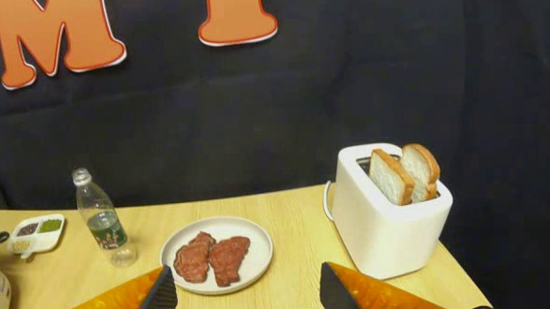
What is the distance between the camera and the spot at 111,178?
around 0.668 m
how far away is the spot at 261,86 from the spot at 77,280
around 0.587 m
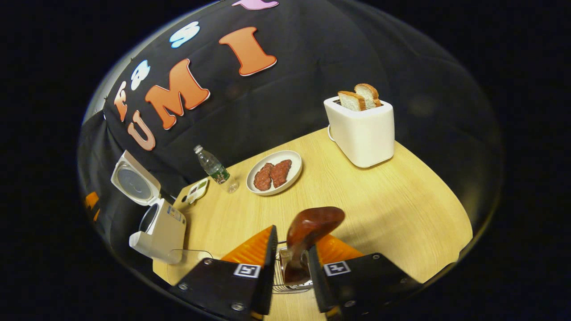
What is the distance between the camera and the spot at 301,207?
around 0.317 m
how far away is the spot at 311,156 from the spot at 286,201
around 0.194 m
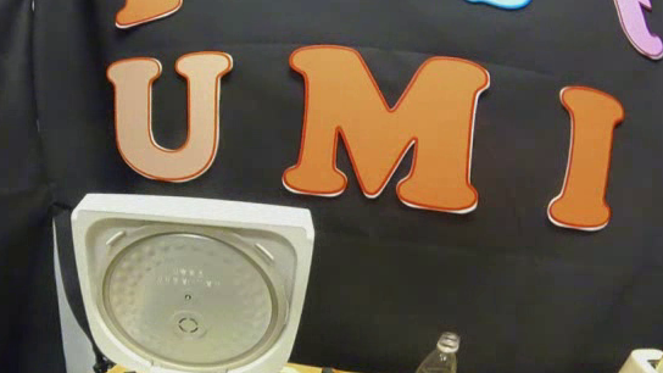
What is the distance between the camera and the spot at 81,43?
around 0.795 m
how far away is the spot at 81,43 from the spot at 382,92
around 0.764 m
